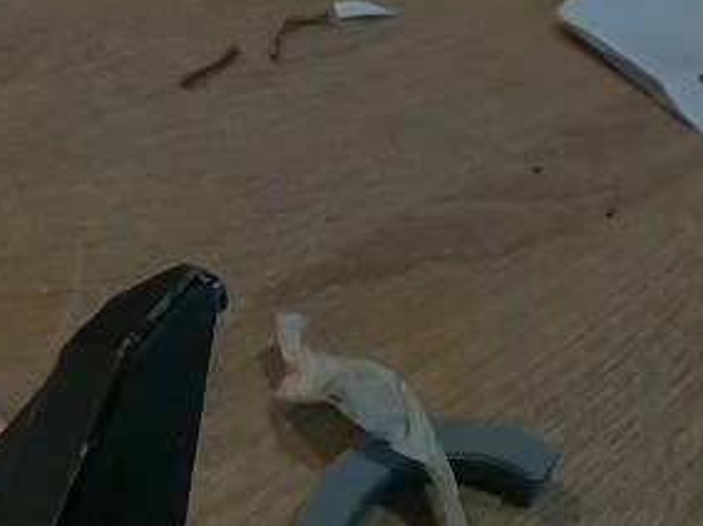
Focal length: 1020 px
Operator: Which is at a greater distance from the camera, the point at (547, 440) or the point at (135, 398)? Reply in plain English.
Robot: The point at (547, 440) is deeper.
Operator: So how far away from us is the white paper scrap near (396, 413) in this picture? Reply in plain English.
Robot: The camera is 20.7 cm from the white paper scrap near (396, 413).
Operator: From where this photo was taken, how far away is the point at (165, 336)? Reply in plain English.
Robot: Approximately 9.5 cm.
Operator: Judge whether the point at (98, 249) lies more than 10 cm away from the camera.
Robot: yes
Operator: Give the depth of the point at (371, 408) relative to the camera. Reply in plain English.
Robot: Its depth is about 20.6 cm.
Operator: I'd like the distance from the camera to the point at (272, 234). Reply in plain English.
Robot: Estimated at 25.6 cm.
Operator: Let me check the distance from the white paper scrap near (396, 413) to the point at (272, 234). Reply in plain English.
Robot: Looks like 6.8 cm.
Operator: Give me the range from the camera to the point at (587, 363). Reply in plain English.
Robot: Around 24.0 cm.
